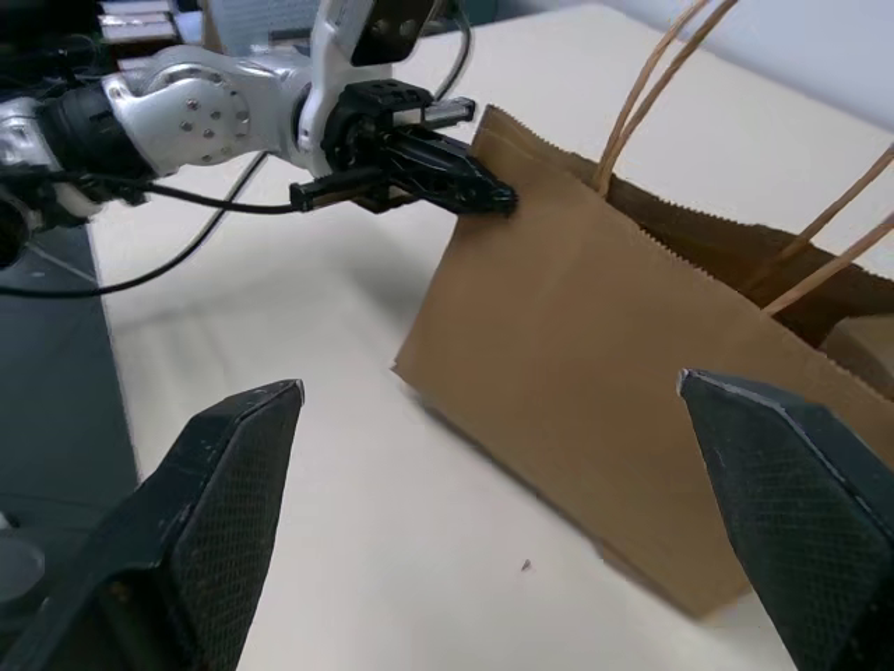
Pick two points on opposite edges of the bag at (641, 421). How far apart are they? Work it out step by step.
Physical size ≈ 16.0 cm
Opposite edges: (599, 540), (714, 217)
Size in the image = √((714 - 599)² + (540 - 217)²) = 343 px
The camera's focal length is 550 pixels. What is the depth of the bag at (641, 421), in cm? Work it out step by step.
Distance = focal length × physical size / size in the image = 550 × 16.0 / 343 = 25.7 cm
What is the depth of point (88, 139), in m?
0.275
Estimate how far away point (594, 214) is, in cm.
22.0
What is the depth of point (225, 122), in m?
0.287
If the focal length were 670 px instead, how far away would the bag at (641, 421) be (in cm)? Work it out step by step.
Distance = focal length × physical size / size in the image = 670 × 16.0 / 343 = 31.3 cm
